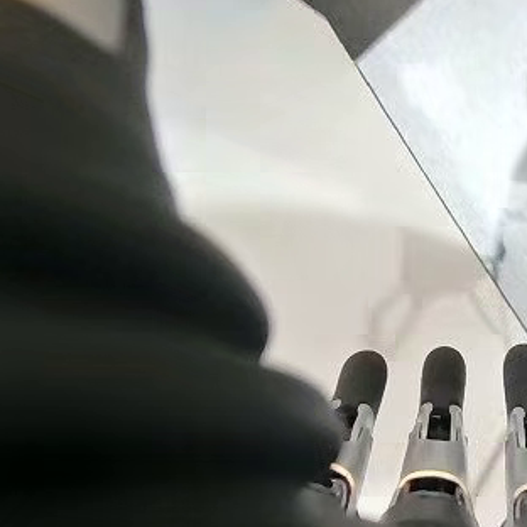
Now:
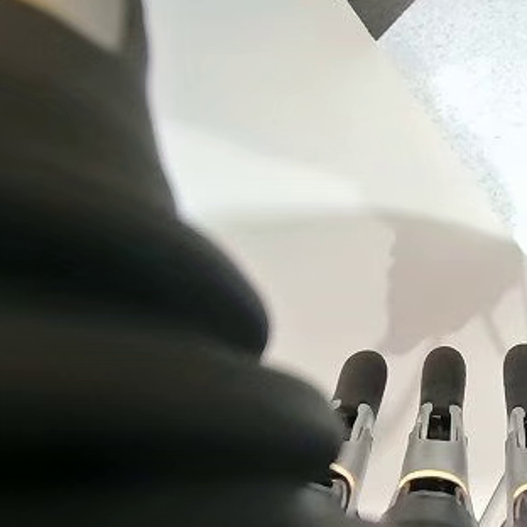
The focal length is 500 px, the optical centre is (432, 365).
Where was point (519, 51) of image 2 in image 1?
[497, 81]
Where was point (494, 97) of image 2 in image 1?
[471, 124]
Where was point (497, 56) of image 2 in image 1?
[476, 85]
